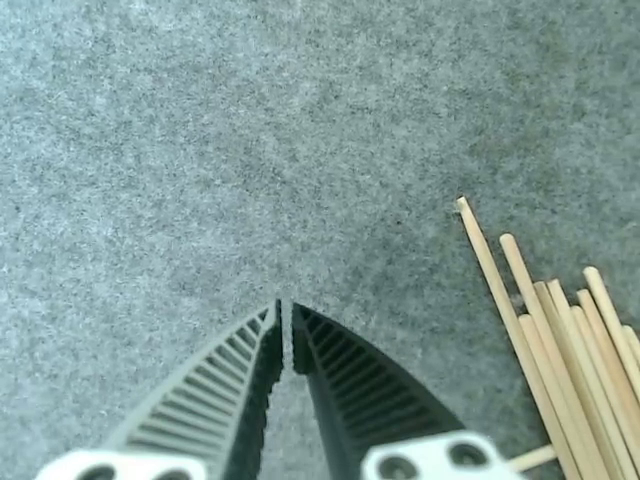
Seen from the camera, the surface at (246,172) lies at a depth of 198 millimeters.
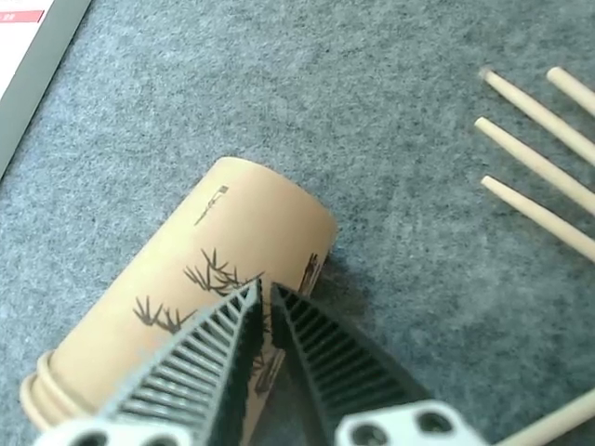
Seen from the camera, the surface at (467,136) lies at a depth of 171 millimeters.
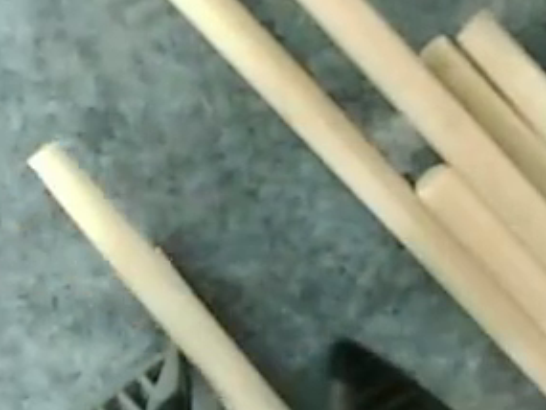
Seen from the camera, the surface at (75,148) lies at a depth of 110 millimeters.
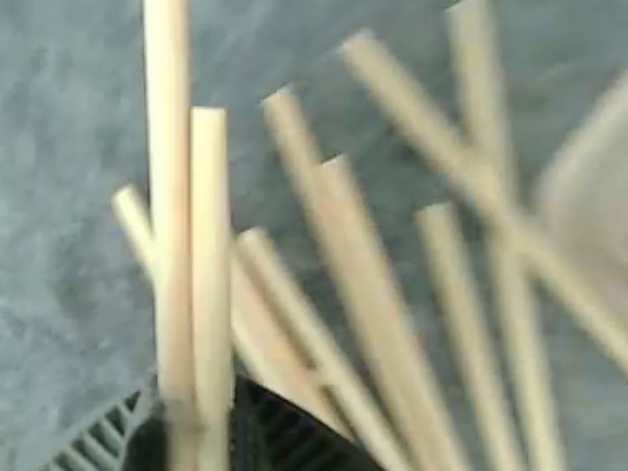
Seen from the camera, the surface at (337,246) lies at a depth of 180 millimeters.
